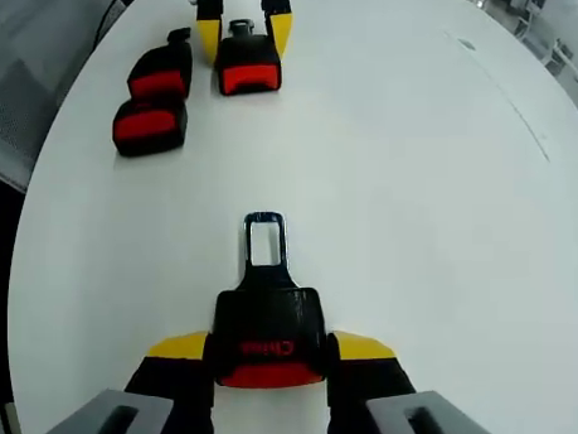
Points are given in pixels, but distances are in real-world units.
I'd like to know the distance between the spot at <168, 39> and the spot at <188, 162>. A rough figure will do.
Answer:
about 20 cm
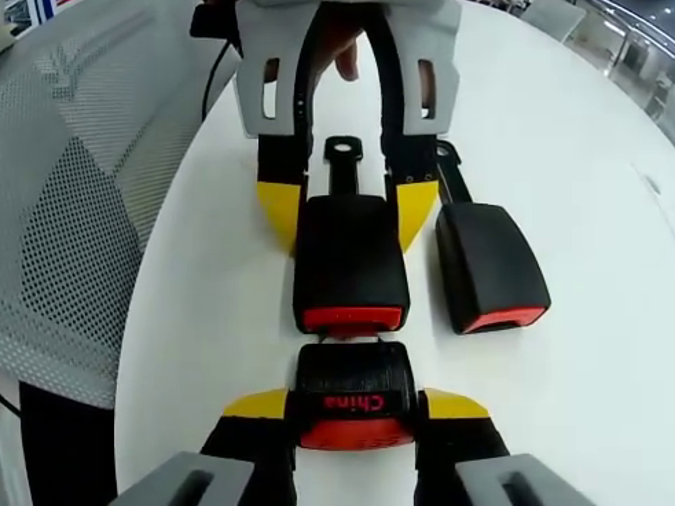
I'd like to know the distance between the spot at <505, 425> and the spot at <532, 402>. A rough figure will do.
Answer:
about 2 cm
